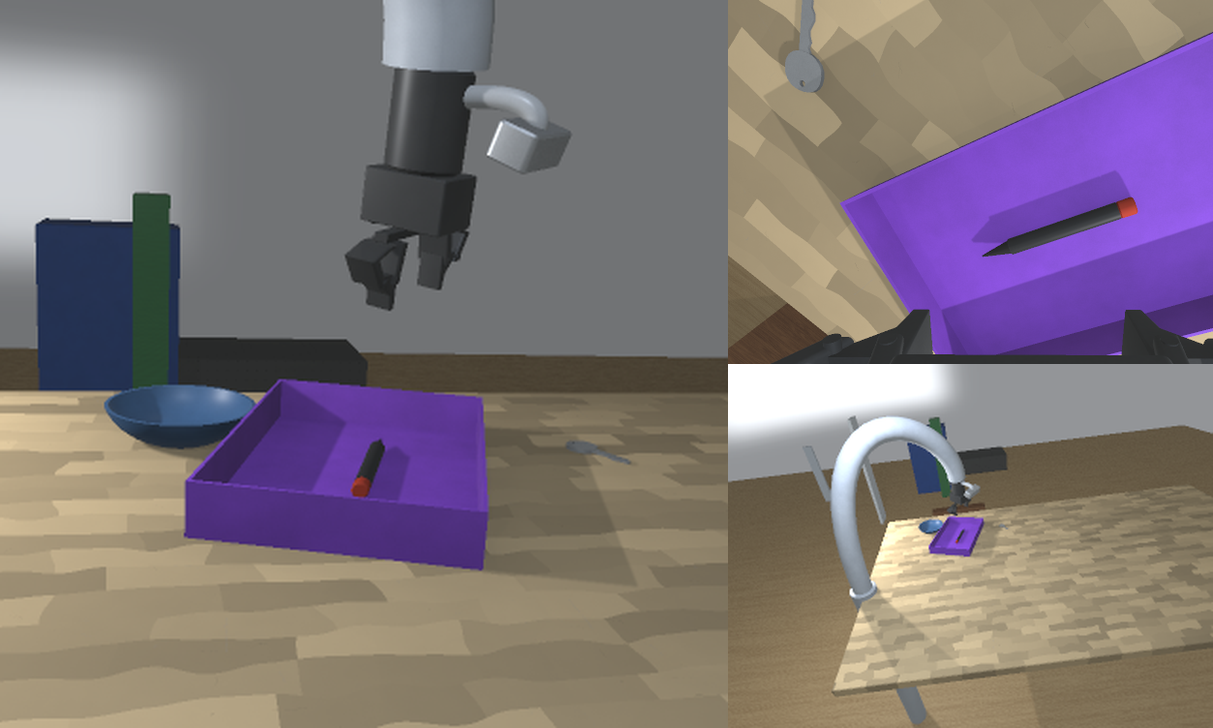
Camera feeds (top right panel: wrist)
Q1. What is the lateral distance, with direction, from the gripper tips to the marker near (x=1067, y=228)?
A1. 2.8 centimetres right.

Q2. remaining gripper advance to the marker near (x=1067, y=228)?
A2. 11.2 centimetres.

